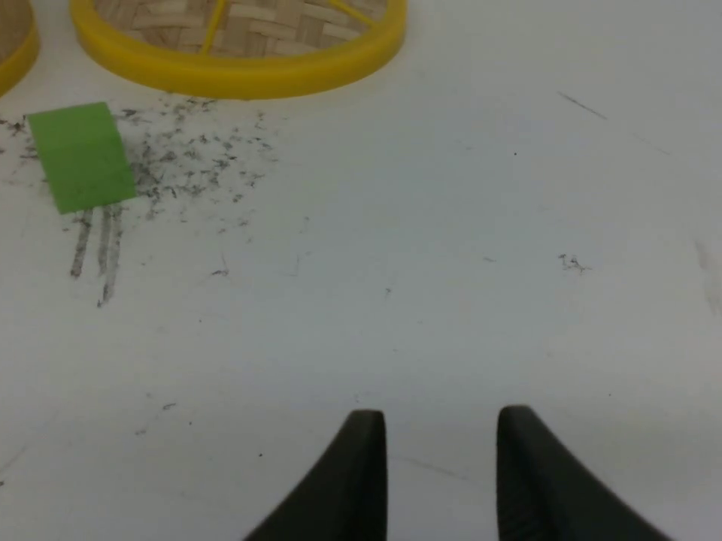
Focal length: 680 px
**Question:** Which one's further back, the surface at (2, 60) or the cube @ (80, 157)? Use a full sentence.
**Answer:** From the camera's viewpoint, the farther of the surface at (2, 60) and the cube @ (80, 157) is the surface at (2, 60).

**Question:** I'd like the distance from the camera to the surface at (450, 515). Roughly is fine. Use a full sentence.
**Answer:** The distance between the lens and the surface at (450, 515) is 20 cm.

**Question:** does the camera sit more than 80 cm from the surface at (490, 29)
**Answer:** No

**Question:** Compute the depth of the surface at (438, 291) in camera coordinates. Roughly is fine. Use a full sentence.
**Answer:** The estimated depth of the surface at (438, 291) from the camera is 26 cm.

**Question:** Please give distance of the surface at (450, 515) from the cube @ (80, 157). Roughly is fine. Use a full sentence.
**Answer:** The distance of the surface at (450, 515) from the cube @ (80, 157) is about 19 cm.

**Question:** whether the surface at (453, 521) is farther from the viewer than the surface at (571, 26)
**Answer:** No

**Question:** Camera-to-surface at (705, 52) range? Roughly is fine. Use a full sentence.
**Answer:** The range from the camera to the surface at (705, 52) is 40 cm.

